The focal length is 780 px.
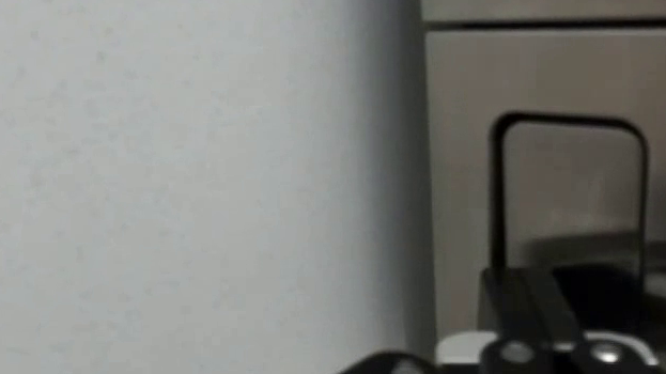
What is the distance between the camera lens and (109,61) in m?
0.141

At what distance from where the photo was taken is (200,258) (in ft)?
0.522

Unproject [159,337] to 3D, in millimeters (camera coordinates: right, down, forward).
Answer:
(-34, 30, 154)

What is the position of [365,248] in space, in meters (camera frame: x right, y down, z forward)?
(0.008, 0.016, 0.196)

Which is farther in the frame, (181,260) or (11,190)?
(181,260)

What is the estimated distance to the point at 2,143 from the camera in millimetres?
128

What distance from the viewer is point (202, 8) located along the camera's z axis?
0.503 feet

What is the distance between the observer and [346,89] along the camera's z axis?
0.607 ft

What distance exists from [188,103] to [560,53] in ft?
0.234

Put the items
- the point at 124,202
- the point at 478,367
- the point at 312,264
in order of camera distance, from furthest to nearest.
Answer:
the point at 312,264 > the point at 124,202 > the point at 478,367

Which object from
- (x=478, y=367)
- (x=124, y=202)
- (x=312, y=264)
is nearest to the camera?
(x=478, y=367)

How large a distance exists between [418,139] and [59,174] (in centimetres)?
9.8

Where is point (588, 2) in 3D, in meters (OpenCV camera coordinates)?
(0.046, -0.033, 0.142)

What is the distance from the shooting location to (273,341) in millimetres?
176

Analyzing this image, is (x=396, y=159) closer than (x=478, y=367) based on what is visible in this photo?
No

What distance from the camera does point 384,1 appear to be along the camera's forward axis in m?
0.191

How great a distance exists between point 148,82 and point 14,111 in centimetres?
2.5

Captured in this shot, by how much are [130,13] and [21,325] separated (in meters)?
0.057

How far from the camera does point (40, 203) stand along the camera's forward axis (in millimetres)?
134

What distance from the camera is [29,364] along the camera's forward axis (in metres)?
0.135

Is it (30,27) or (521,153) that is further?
(521,153)
